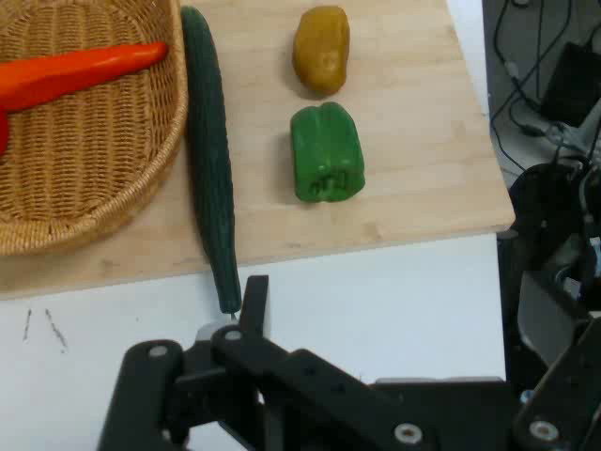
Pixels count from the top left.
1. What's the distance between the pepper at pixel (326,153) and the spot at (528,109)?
Around 84.3 centimetres
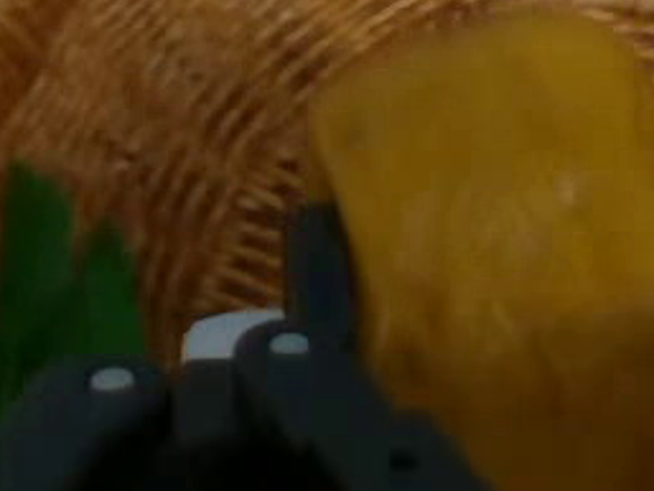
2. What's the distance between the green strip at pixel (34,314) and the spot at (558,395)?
Around 13.3 centimetres
